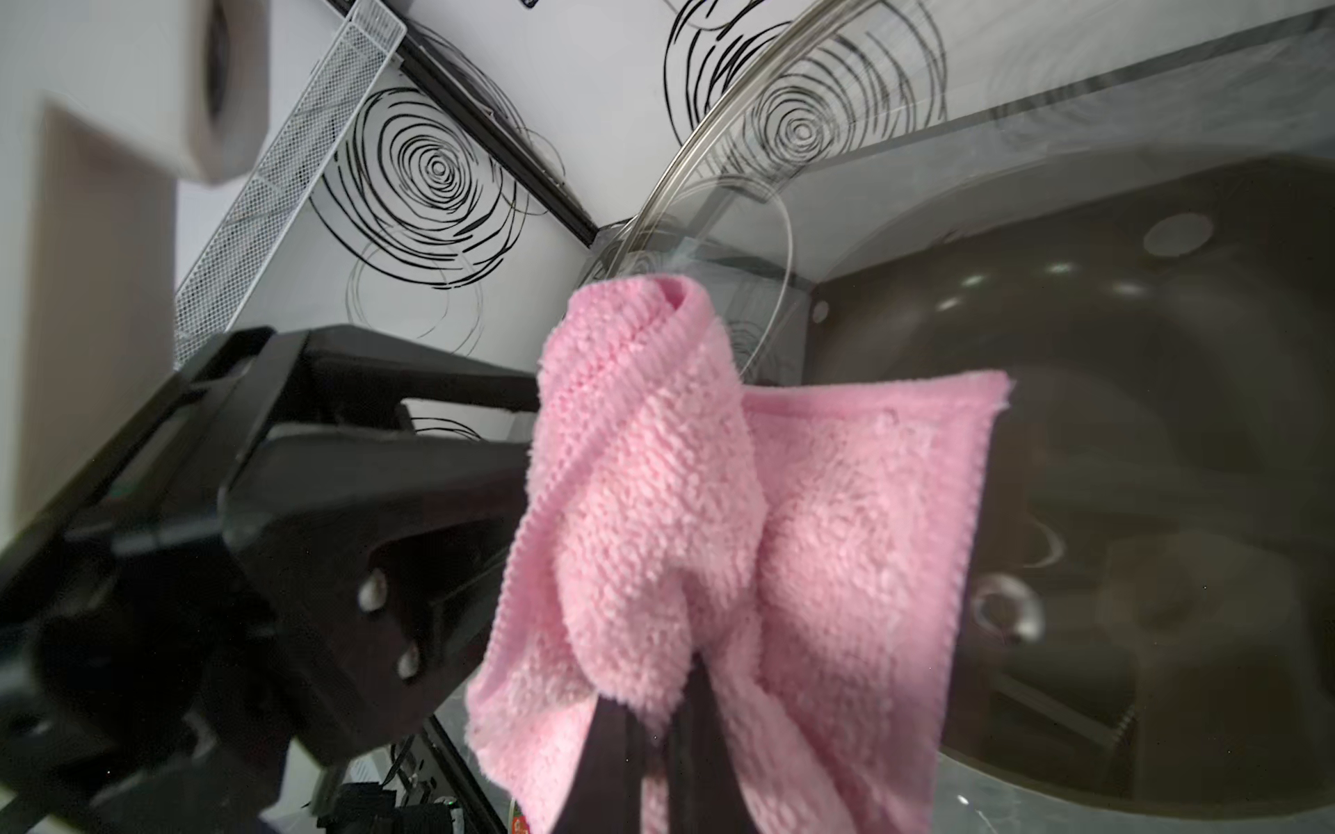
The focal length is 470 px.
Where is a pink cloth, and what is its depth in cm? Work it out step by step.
Location: (753, 525)
Edges: (516, 538), (956, 618)
Span in pixels = √((956 - 516)² + (618 - 538)²) = 447 px
Real span ≈ 7.5 cm
Depth = focal length × real span / span in pixels = 470 × 7.5 / 447 = 7.9 cm
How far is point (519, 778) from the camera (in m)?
0.088
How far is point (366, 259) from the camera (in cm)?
64.8
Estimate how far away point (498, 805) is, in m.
0.460
